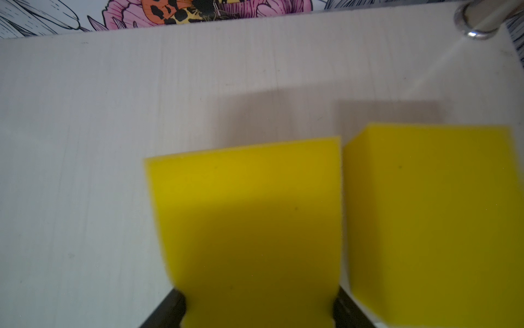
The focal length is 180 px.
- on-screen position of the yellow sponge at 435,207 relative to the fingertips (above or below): above
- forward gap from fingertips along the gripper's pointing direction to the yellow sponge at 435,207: 0.8 centimeters
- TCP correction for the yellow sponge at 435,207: 8.3 centimeters to the right and 3.5 centimeters up
